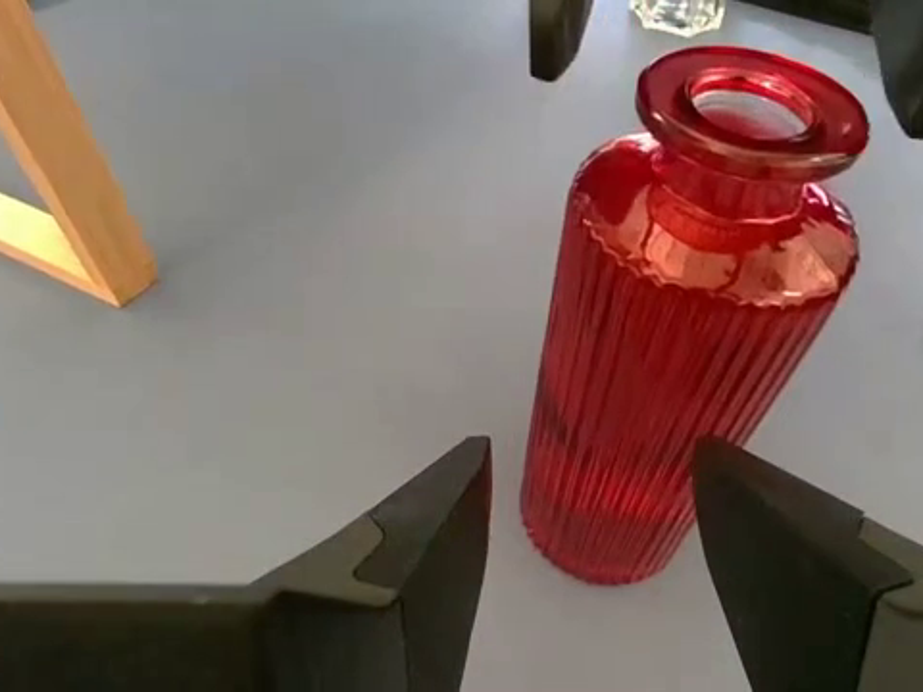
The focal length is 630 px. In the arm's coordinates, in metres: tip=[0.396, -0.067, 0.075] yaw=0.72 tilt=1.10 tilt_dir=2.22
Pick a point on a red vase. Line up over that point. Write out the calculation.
Red vase: at (708, 256)
Going straight down, the gripper lands at: (532, 622)
Gap right in the picture ~ 0.013 m
Gap up in the picture ~ 0.016 m
Picture right, in the arm's axes = (cos(yaw), sin(yaw)) = (cos(0.72), sin(0.72)) = (0.752, 0.659)
Picture up, in the arm's axes = (-sin(yaw), cos(yaw)) = (-0.659, 0.752)
Move = gap right * picture right + gap up * picture up = 0.013 * (0.752, 0.659) + 0.016 * (-0.659, 0.752) = (-0.001, 0.021) m
Target = tip + move = (0.396, -0.067) + (-0.001, 0.021) = (0.395, -0.046) m
Length of the move = sqrt((-0.001)**2 + 0.021**2) = 0.021 m
Already lined up (within 0.02 m)? 0.021 >= 0.02, so no
